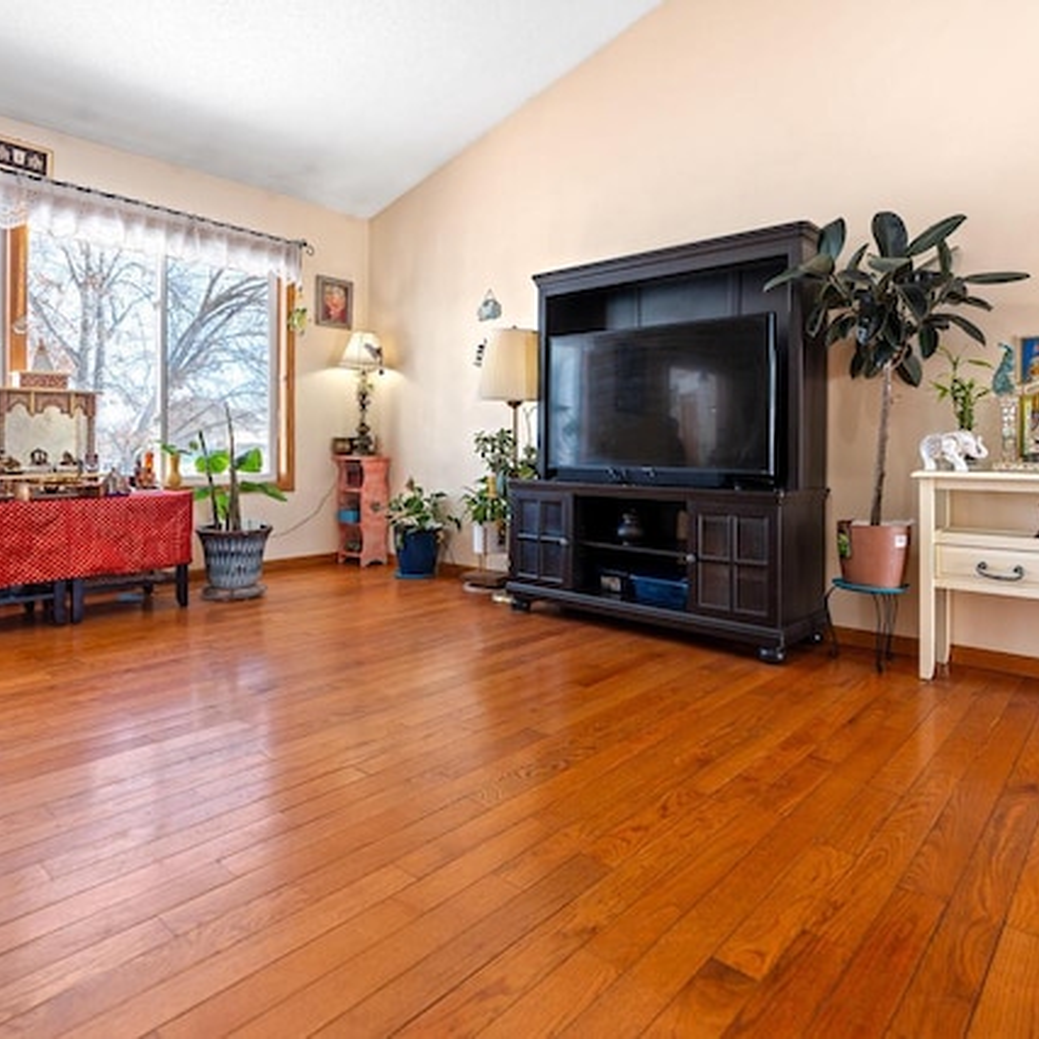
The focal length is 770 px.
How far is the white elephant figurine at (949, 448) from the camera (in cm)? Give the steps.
Endpoints: (918, 451), (987, 451)
Real size ~ 26.0 cm
Apparent size = 987 - 918 = 69 px
Depth = focal length * real size / apparent size = 770 * 26.0 / 69 = 290.1 cm
